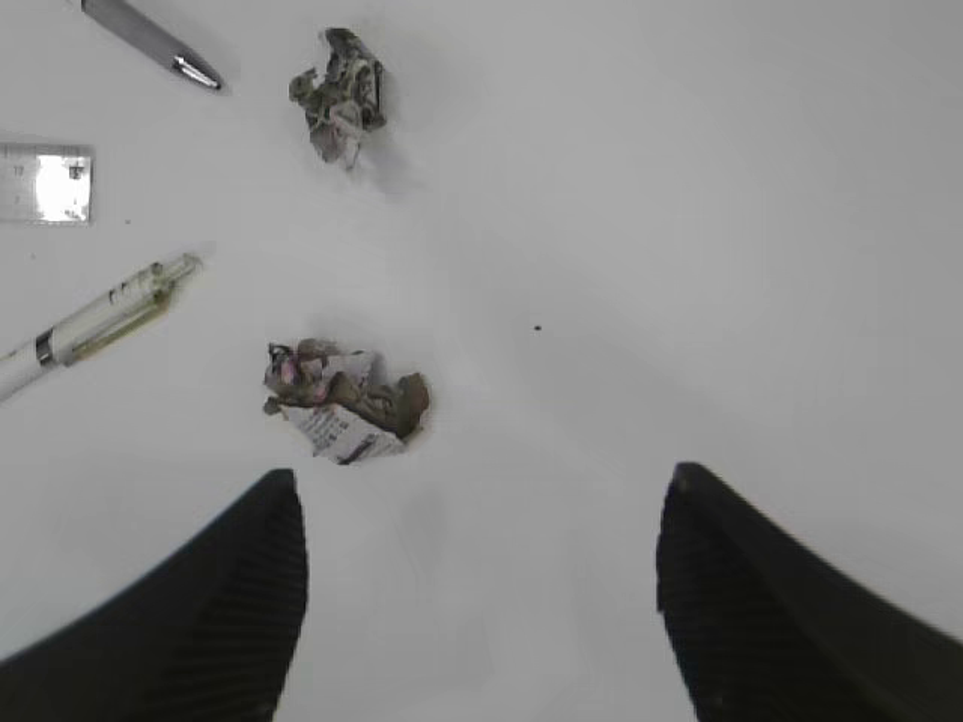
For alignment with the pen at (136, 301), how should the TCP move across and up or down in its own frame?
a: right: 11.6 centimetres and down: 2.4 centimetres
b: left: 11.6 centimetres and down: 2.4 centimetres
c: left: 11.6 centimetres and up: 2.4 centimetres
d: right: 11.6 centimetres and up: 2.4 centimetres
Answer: b
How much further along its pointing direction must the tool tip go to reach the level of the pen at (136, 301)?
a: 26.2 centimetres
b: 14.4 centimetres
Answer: b
